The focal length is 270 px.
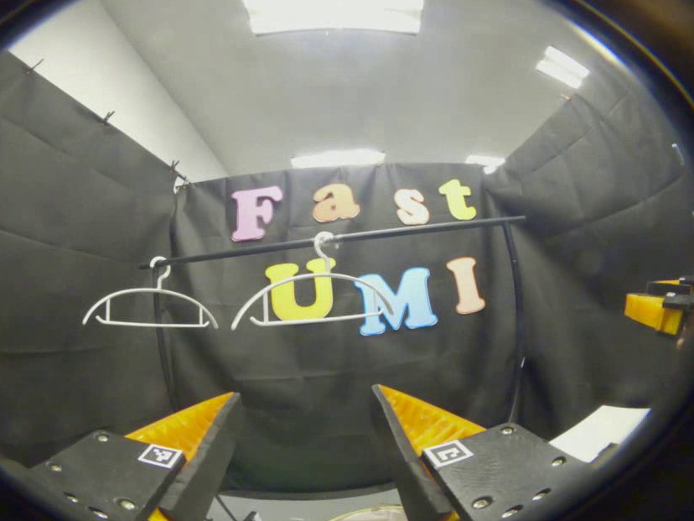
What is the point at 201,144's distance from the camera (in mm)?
2056

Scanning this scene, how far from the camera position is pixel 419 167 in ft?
4.935

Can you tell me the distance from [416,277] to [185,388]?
1.264 m

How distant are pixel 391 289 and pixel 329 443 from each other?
879 mm

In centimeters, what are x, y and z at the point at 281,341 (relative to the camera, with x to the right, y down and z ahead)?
(-28.0, 40.5, 110.4)

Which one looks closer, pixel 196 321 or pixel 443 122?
pixel 196 321

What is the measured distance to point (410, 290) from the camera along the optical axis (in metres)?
1.253

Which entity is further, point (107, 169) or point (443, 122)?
point (443, 122)

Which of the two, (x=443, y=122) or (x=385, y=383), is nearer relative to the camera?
(x=385, y=383)

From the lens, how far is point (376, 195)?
4.752ft

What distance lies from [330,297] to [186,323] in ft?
2.347

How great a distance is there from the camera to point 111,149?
82.5cm

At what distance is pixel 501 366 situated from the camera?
1131mm

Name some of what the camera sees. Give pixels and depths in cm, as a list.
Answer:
- black clothes rail (393, 231): 59.0 cm

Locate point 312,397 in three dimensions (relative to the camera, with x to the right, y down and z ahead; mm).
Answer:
(-127, 675, 1020)

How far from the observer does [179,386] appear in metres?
0.938

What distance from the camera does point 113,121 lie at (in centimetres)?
86.5

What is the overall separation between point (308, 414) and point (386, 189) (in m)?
1.361
